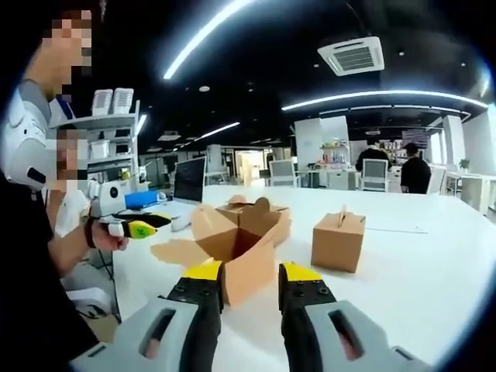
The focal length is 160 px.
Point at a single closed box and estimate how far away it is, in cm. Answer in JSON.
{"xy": [339, 240], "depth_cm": 24.6}
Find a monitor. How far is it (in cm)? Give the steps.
Position in the image: (189, 180)
Edge pixels: (187, 200), (191, 159)
Size in pixels = sqrt((191 - 187)**2 + (200 - 159)**2) = 41 px
True size ~ 22.8 cm
Distance from the camera = focal length * true size / size in pixels = 160 * 22.8 / 41 = 89.0 cm
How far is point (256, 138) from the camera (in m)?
5.303
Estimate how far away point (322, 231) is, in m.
0.266
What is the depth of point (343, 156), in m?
3.462
